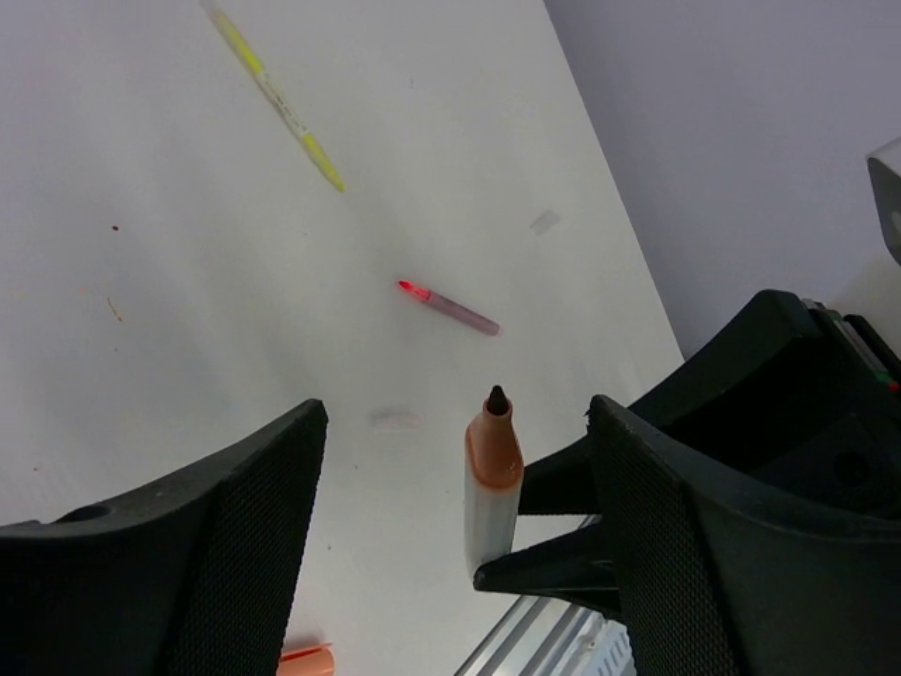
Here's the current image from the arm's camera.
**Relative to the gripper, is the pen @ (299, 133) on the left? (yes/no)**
Yes.

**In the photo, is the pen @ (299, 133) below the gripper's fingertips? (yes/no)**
No.

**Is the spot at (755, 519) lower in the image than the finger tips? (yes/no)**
Yes.

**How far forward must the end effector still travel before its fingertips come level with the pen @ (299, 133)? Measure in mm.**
About 273 millimeters.

